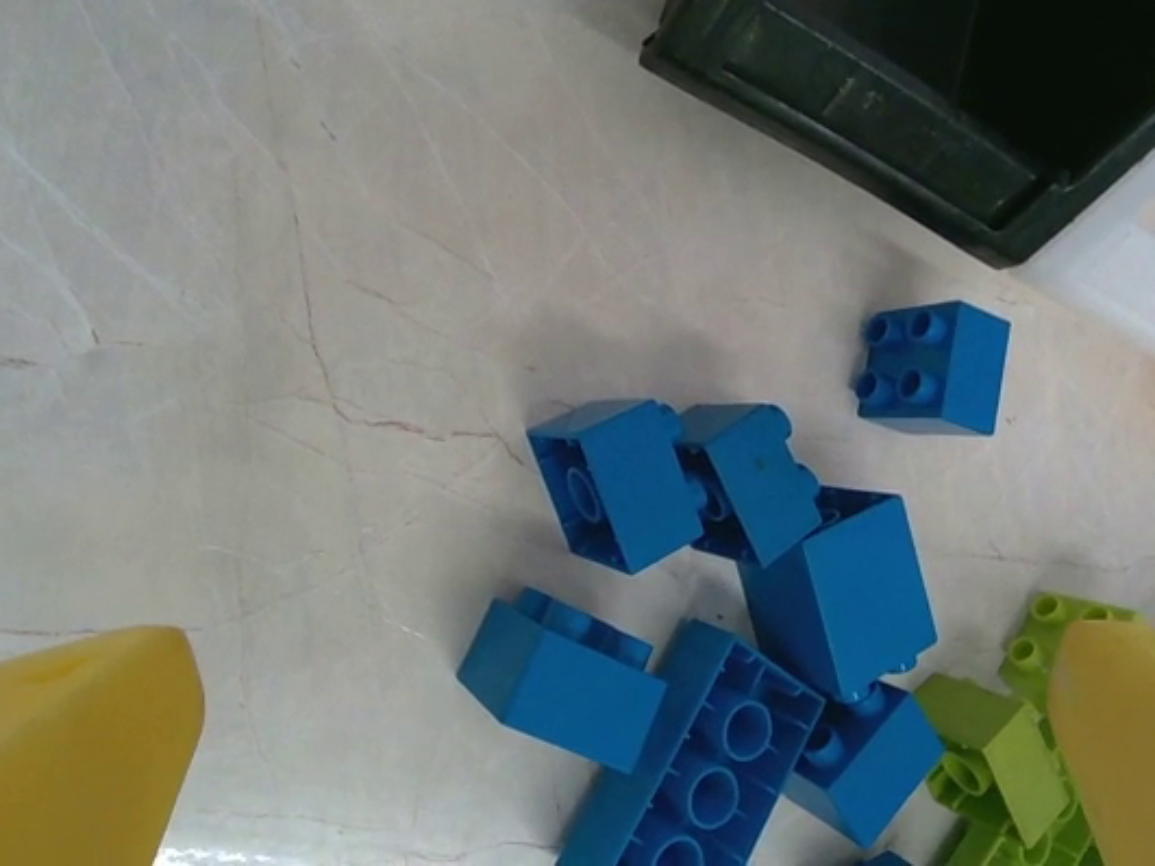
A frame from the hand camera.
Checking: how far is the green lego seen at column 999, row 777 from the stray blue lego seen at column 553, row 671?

It's about 12.8 cm.

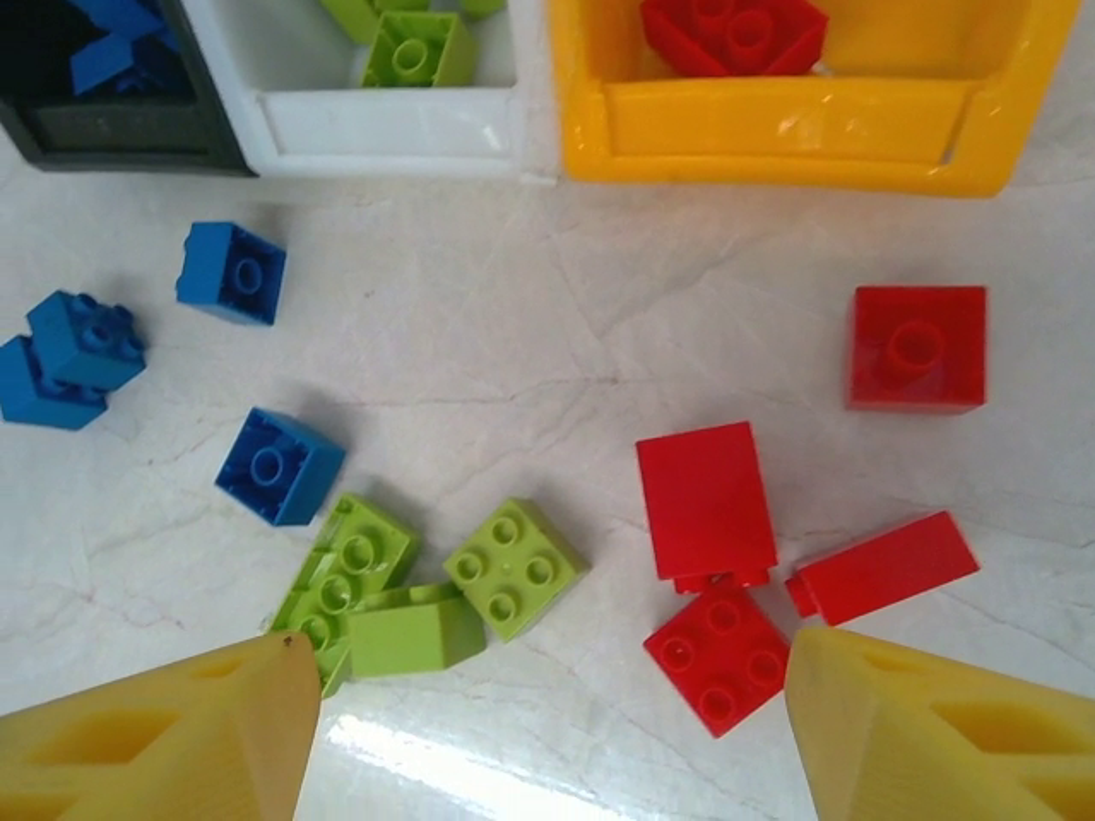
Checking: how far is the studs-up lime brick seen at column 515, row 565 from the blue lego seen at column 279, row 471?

It's about 9.1 cm.

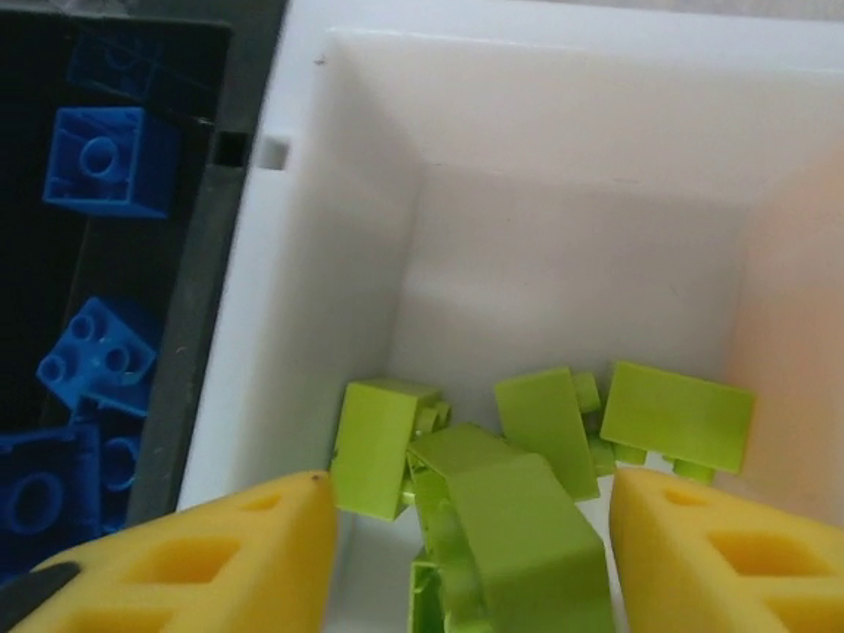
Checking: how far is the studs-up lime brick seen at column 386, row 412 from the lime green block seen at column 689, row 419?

It's about 7.3 cm.

